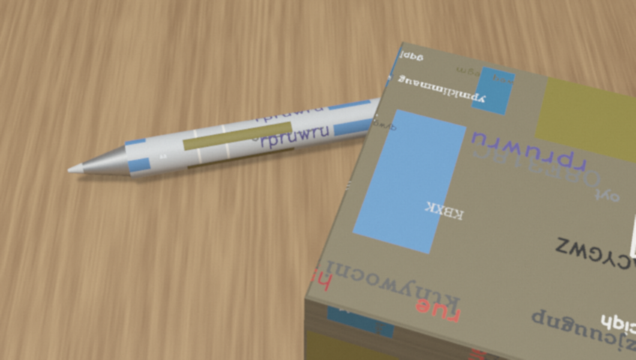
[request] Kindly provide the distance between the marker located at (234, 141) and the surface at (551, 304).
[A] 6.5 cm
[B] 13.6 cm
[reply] [B] 13.6 cm
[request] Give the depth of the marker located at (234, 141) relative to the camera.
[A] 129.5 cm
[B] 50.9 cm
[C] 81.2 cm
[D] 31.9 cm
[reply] [D] 31.9 cm
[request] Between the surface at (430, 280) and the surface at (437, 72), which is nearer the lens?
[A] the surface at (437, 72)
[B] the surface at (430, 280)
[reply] [B] the surface at (430, 280)
